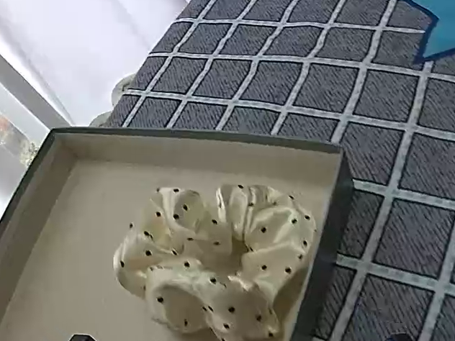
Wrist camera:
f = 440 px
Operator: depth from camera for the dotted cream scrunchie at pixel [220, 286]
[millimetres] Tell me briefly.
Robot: About 169 millimeters from the camera.
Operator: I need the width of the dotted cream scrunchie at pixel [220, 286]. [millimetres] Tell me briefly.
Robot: 72 millimeters or so.
